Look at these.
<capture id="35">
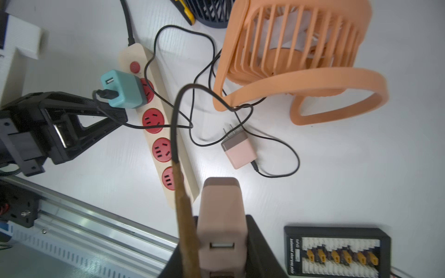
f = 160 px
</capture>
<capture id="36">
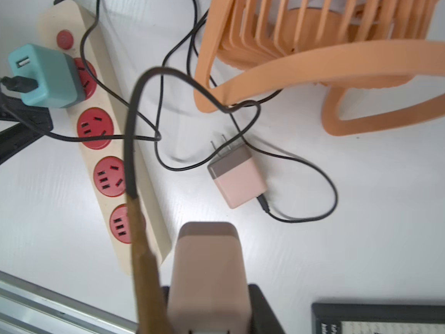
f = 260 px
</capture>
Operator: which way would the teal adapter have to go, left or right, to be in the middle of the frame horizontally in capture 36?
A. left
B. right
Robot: B
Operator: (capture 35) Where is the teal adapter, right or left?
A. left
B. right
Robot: A
